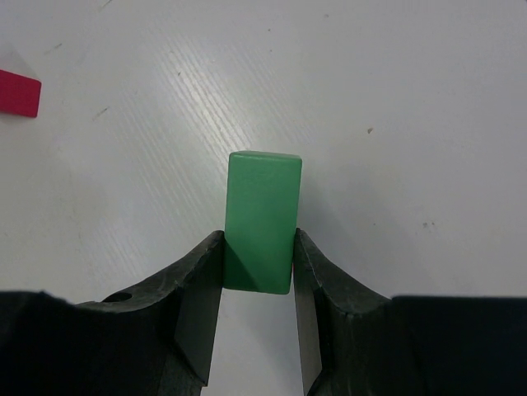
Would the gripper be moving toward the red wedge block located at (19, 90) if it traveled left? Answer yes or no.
yes
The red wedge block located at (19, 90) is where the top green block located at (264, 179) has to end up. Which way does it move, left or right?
left
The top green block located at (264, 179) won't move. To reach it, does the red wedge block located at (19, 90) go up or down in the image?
down
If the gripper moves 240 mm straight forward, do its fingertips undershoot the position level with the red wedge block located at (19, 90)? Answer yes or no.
no
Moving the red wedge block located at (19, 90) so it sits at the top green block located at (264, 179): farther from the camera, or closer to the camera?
closer
